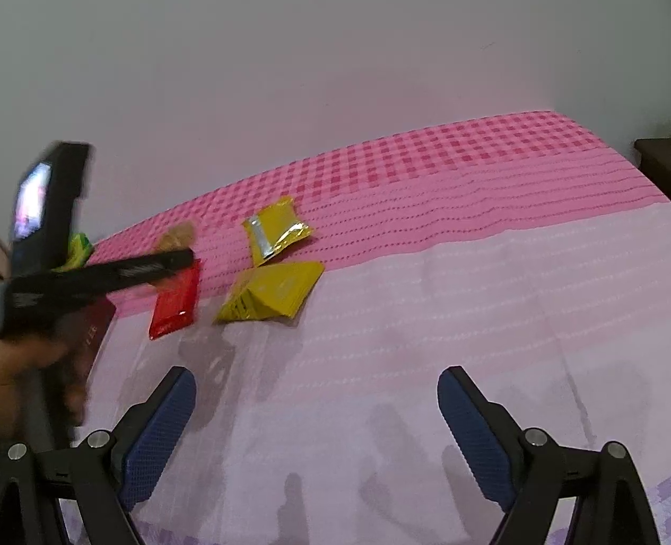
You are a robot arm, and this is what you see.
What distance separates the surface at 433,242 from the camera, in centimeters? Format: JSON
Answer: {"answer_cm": 29.1}
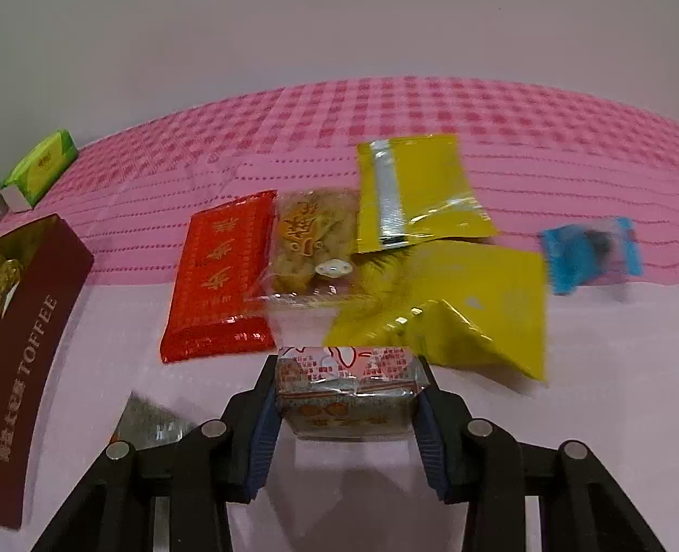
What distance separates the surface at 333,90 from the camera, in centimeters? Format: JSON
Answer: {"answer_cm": 33.2}
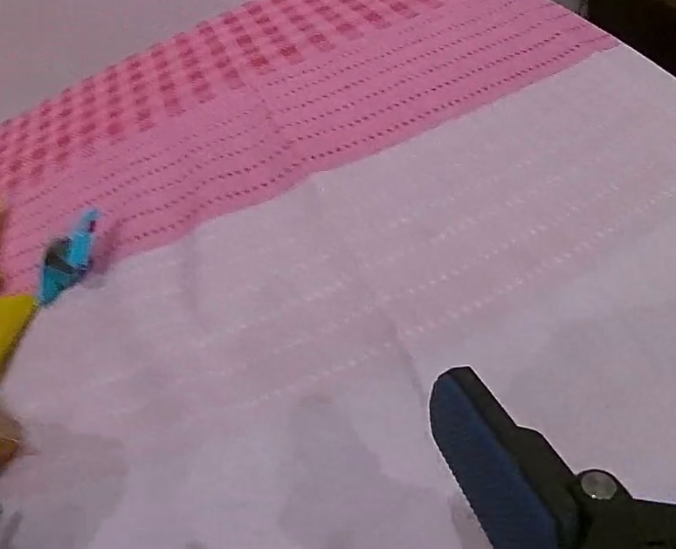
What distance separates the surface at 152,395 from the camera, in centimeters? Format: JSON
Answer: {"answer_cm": 23.4}
